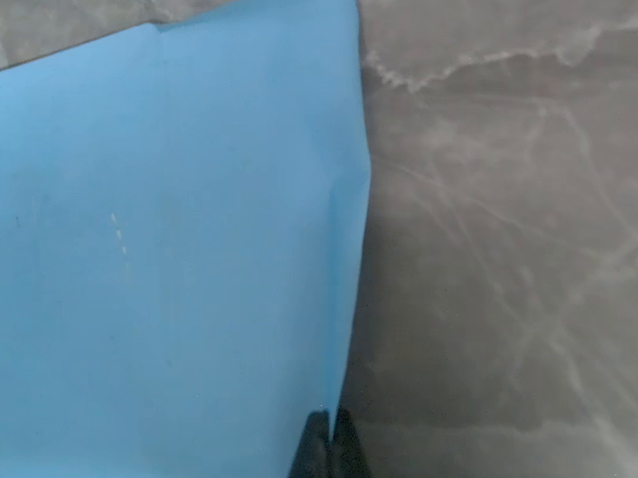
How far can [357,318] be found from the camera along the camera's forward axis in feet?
0.354

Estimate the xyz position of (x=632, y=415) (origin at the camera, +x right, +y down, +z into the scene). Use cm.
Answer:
(6.7, 3.5, 8.6)

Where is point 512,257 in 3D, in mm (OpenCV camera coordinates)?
(47, 4, 95)

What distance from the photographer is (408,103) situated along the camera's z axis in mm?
105

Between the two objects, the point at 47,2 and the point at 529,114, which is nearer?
the point at 529,114

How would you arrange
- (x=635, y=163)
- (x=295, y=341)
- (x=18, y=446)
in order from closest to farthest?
(x=635, y=163) < (x=295, y=341) < (x=18, y=446)

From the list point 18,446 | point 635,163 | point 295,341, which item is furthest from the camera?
point 18,446

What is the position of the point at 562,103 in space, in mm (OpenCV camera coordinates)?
(59, -31, 92)

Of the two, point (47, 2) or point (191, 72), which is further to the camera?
point (47, 2)

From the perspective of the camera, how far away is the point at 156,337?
4.97 inches

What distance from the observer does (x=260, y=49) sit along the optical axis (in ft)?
0.390

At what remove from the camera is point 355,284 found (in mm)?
107

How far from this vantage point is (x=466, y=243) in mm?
99

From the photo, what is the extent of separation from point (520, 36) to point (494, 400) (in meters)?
0.084

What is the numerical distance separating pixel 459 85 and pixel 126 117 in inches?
4.26

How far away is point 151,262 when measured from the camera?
128 mm

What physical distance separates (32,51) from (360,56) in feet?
0.459

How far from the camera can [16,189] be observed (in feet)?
0.496

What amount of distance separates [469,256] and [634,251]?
35 mm

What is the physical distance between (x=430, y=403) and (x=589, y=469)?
3.5 centimetres

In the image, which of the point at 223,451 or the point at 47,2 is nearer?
the point at 223,451

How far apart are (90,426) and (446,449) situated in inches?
4.24

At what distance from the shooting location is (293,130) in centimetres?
11.4
